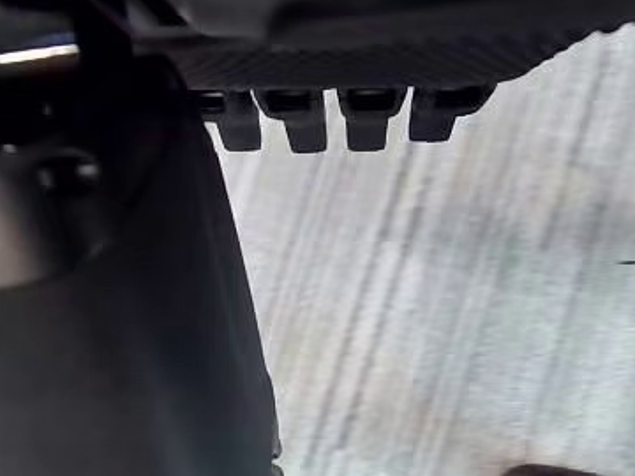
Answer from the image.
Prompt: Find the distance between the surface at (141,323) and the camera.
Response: 4.8cm.

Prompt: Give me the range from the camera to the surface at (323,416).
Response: 60.6cm.

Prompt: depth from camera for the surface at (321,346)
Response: 61.5cm.

